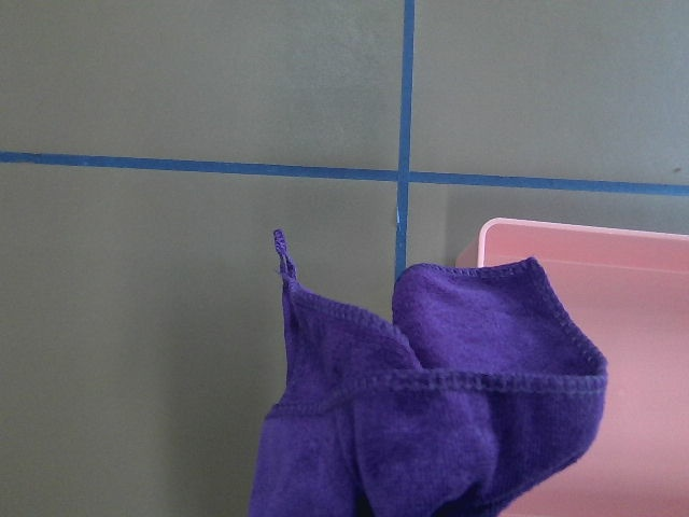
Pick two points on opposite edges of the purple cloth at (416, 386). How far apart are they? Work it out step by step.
Actual size ~ 11.2 cm
Edges: (287, 375), (603, 404)
Size in the image = sqrt((603 - 287)**2 + (404 - 375)**2) = 317 px
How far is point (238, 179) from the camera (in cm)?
45.5
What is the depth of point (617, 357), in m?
0.443
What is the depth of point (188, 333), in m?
0.435
